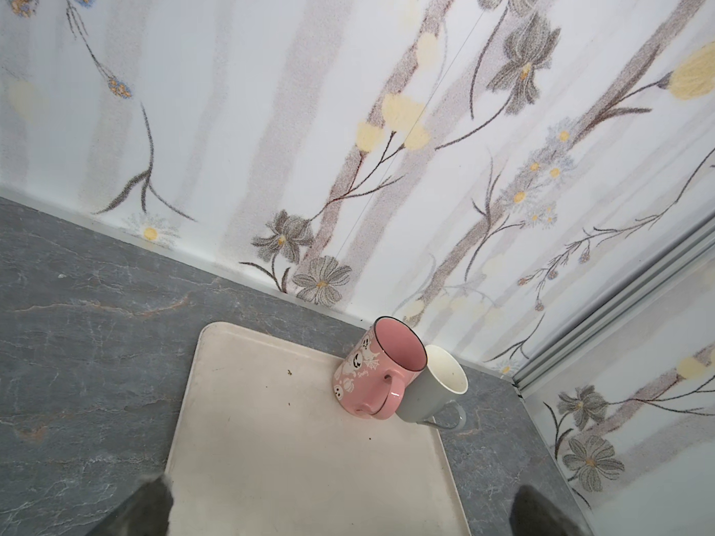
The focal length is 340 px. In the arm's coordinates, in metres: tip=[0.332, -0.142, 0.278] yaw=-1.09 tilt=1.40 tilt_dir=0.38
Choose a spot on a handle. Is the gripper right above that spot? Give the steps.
Handle: pixel (397, 384)
Where the gripper would land: below the picture
Gap right in the picture ~ 0.179 m
Gap up in the picture ~ 0.222 m
Picture right, in the arm's axes = (cos(yaw), sin(yaw)) = (cos(-1.09), sin(-1.09)) = (0.462, -0.887)
Picture up, in the arm's axes = (-sin(yaw), cos(yaw)) = (0.887, 0.462)
Move = gap right * picture right + gap up * picture up = 0.179 * (0.462, -0.887) + 0.222 * (0.887, 0.462) = (0.280, -0.056) m
Goal = tip + move = (0.332, -0.142) + (0.280, -0.056) = (0.612, -0.198) m
Distance to move = sqrt(0.280**2 + (-0.056)**2) = 0.286 m
Lined up (within 0.02 m)? 0.286 >= 0.02, so no
